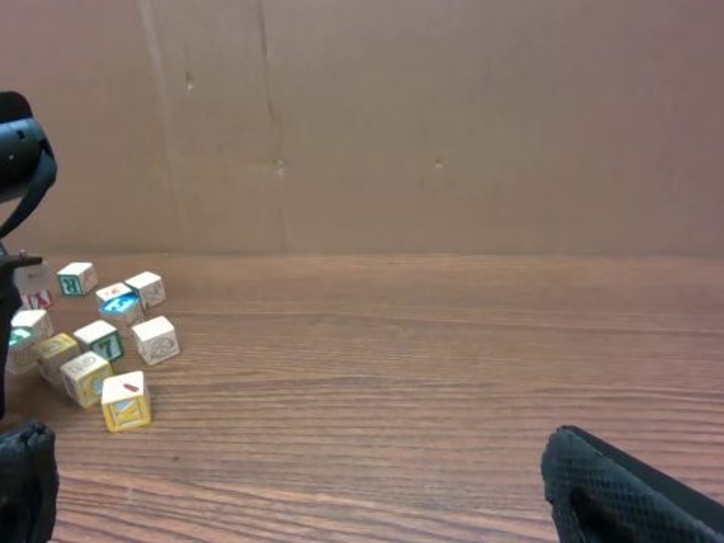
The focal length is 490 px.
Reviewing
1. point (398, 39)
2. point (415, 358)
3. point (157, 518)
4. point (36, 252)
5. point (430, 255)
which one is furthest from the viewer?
point (36, 252)

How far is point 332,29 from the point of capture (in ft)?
1.74

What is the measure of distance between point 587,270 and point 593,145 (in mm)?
137

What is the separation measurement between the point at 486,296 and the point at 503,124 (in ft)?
0.63

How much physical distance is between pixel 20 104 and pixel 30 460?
11.65 inches

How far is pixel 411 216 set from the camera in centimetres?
61.4

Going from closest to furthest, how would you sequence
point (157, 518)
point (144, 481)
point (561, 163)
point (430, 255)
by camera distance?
point (157, 518), point (144, 481), point (561, 163), point (430, 255)

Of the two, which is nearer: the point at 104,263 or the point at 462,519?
the point at 462,519

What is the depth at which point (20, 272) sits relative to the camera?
1.144 ft

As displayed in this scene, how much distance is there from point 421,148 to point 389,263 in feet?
0.46

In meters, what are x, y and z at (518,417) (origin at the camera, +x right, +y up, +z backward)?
(0.111, -0.105, -0.365)

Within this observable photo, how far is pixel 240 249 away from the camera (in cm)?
65.8

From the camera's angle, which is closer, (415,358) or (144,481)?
(144,481)

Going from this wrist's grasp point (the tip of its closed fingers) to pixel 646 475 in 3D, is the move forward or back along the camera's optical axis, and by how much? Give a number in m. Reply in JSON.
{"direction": "back", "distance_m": 0.018}

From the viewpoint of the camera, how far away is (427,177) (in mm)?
591

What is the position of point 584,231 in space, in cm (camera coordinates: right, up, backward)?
(25.8, 4.7, -60.0)

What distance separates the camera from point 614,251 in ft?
1.99

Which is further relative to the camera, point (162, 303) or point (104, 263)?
point (104, 263)

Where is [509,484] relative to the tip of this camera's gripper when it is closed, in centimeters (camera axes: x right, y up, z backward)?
(10.0, -9.7, -21.7)

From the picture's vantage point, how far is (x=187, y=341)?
46.3 centimetres

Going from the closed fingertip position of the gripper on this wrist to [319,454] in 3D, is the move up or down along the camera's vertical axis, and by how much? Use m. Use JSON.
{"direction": "down", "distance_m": 0.091}

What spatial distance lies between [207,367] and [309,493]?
0.555 feet

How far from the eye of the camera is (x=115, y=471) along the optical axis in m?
0.32

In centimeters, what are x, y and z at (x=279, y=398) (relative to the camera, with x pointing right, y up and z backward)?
(-6.6, -10.2, -38.7)

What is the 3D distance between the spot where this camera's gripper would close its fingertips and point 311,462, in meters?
0.25

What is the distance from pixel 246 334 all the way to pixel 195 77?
0.32m

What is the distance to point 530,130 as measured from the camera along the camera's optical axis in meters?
0.56
